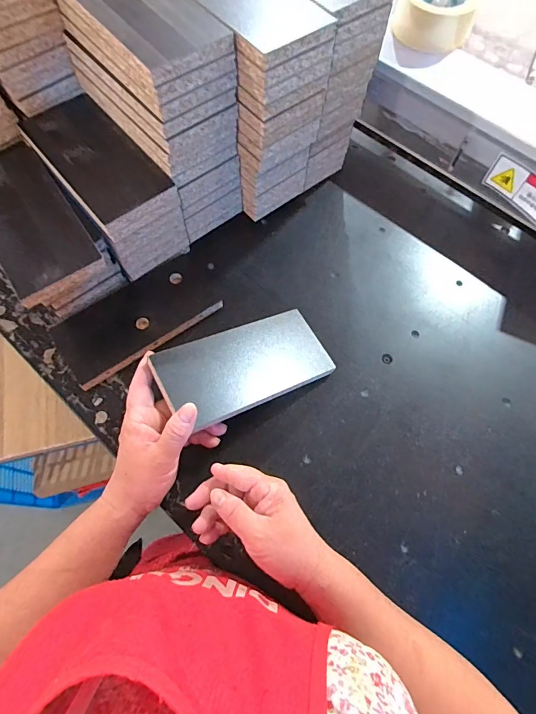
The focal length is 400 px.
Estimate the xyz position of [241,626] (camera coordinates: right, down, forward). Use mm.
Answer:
(-19, 187, 278)

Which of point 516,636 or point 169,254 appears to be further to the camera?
point 169,254

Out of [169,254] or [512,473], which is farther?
[169,254]

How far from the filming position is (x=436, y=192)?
1.999 feet

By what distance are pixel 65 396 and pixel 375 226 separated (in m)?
0.465

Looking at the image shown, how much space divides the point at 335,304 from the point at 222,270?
6.16 inches

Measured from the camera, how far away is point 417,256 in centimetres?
55.5

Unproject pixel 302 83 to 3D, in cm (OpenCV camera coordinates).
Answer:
(3.5, -27.9, 40.8)

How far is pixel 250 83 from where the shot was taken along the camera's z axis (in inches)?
15.46

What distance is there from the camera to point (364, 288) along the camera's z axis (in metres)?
0.531

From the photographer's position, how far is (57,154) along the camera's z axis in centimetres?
45.8

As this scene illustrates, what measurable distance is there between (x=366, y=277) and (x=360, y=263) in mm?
23

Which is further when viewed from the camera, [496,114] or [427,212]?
[427,212]

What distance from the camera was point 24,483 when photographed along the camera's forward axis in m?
1.081

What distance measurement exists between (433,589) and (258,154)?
489 millimetres

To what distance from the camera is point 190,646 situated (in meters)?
0.244

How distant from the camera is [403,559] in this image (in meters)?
0.402

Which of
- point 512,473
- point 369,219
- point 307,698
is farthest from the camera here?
point 369,219

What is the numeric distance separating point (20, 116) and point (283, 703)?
0.637 meters

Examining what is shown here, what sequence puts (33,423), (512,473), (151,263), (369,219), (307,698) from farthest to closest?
(33,423) > (369,219) > (151,263) > (512,473) > (307,698)

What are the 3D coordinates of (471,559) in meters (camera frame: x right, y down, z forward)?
(0.206, 0.206, 0.406)

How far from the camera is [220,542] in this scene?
41.2 cm

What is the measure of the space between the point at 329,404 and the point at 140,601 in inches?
10.58
